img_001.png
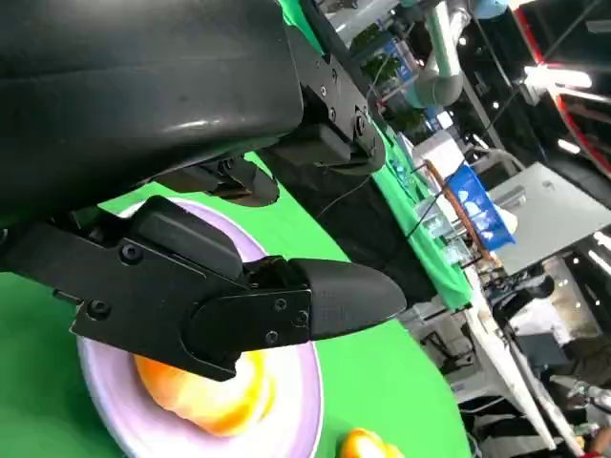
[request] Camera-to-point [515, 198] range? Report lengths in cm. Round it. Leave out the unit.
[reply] 143
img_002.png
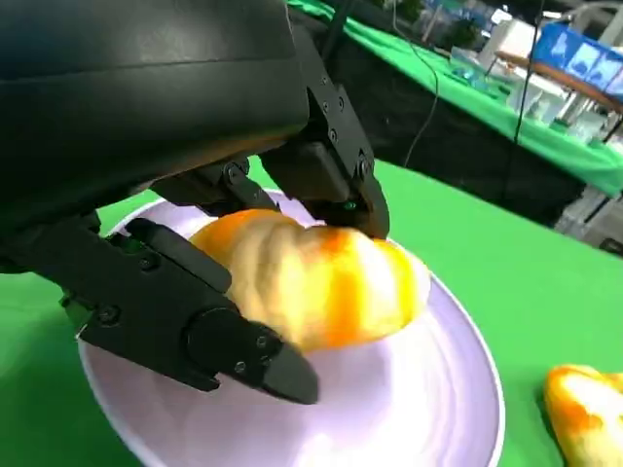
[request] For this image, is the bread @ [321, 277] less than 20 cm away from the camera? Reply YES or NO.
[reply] YES
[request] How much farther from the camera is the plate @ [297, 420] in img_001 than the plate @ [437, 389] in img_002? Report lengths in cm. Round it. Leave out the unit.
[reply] 8
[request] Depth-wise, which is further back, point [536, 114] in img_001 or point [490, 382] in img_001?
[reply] point [536, 114] in img_001
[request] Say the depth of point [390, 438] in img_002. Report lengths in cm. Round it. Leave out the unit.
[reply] 16
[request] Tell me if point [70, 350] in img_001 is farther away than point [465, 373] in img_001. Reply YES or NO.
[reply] NO
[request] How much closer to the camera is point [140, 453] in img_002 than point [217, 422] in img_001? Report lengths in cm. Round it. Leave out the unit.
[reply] 9
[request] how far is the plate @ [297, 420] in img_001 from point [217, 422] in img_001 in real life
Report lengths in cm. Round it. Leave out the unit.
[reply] 9
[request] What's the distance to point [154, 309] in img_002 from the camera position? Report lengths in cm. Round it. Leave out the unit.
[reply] 8
